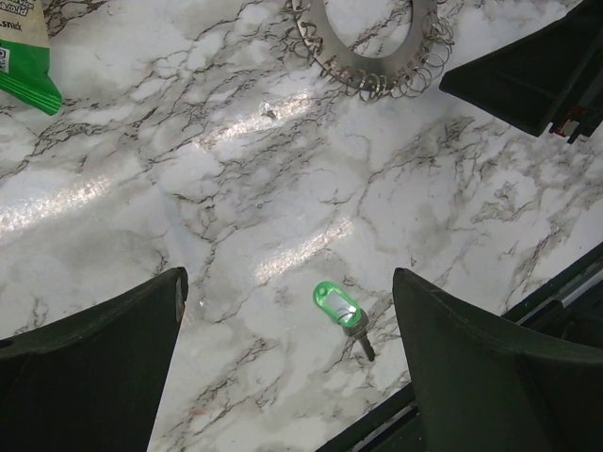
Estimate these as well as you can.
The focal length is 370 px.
Prompt: How far is the green packet from the end effector fingertips? I need it in mm. Roughly is fine. Reply in plain English.
Response: About 186mm from the green packet.

